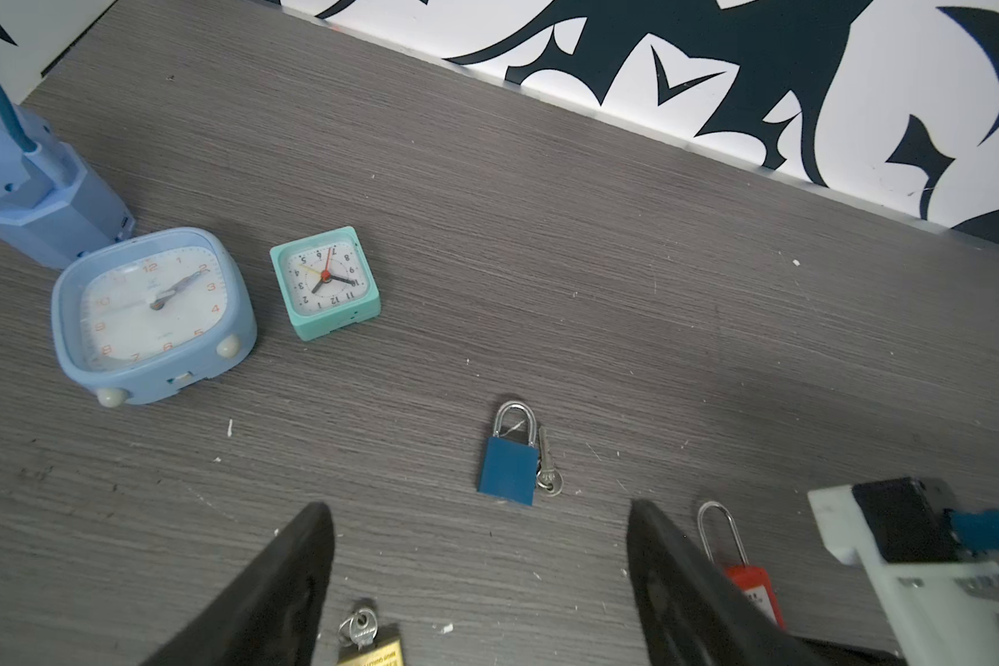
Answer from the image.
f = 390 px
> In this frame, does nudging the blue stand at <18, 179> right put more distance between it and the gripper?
no
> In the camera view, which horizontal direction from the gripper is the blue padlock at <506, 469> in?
right
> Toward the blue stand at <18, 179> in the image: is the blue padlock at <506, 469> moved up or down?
up
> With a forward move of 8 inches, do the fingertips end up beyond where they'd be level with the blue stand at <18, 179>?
yes
